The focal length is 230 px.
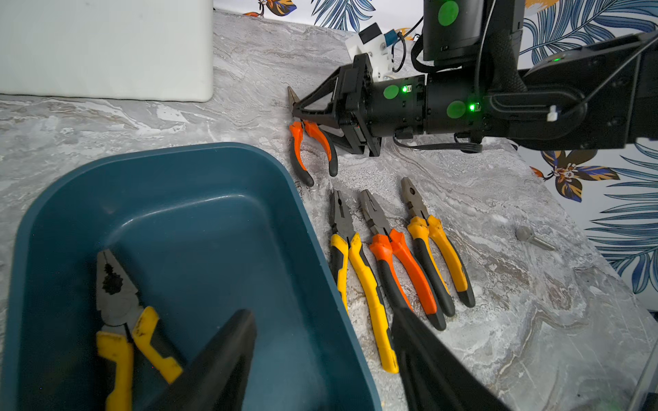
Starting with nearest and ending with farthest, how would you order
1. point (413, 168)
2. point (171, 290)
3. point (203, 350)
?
point (203, 350) → point (171, 290) → point (413, 168)

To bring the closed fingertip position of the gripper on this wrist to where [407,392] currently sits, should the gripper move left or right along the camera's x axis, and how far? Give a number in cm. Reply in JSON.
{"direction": "right", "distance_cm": 3.0}

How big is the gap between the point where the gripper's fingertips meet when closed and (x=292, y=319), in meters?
0.125

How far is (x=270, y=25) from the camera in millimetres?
424

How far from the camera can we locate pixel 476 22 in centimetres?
18.6

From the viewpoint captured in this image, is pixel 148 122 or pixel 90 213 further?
pixel 148 122

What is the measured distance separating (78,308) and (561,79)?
1.205 feet

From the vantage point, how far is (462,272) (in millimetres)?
273

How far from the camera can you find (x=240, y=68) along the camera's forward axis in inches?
13.43

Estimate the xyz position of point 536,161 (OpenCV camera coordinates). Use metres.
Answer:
(0.494, -0.067, 0.533)

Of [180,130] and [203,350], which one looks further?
[180,130]

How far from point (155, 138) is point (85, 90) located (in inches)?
2.87

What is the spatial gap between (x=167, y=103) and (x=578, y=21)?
28.98 inches

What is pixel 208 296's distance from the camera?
0.192 m

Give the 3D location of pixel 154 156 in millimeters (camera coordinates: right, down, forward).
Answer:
(-127, -25, 172)

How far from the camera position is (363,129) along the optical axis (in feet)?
0.814

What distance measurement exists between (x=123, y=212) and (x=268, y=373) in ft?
0.558

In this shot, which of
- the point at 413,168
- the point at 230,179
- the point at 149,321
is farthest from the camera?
the point at 413,168

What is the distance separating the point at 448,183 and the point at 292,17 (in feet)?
1.436

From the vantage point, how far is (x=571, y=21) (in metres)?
0.454

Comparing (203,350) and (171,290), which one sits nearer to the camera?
(203,350)

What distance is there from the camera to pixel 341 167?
31.5 cm

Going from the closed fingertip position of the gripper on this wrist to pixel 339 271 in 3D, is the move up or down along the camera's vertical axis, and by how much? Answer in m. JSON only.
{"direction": "down", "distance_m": 0.022}

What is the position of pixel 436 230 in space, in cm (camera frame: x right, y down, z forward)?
(14.2, 4.5, 29.2)

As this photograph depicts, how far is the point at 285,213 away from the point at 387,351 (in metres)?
0.147

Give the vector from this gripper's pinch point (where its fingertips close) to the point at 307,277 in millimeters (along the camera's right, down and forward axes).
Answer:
(-14, 16, 97)

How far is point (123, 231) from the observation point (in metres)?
0.192
